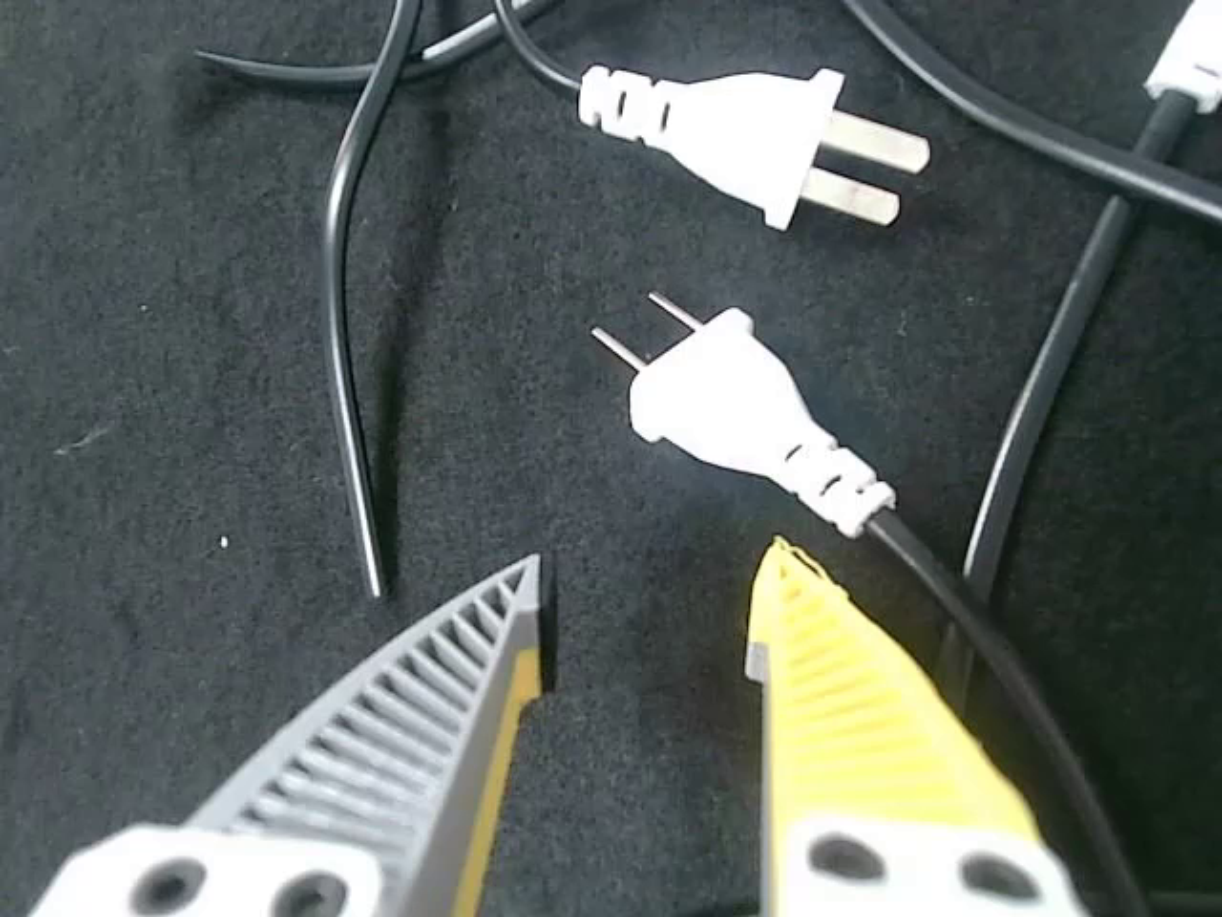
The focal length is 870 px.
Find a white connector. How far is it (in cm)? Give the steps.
Location: (749, 132)
Edges: (753, 205), (754, 73)
Size in the image = sqrt((754 - 753)^2 + (205 - 73)^2) = 132 px
True size: about 2.0 cm
Depth = focal length * true size / size in the image = 870 * 2.0 / 132 = 13.2 cm
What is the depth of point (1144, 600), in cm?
12.2
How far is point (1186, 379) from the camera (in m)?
0.125
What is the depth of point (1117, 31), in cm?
13.5
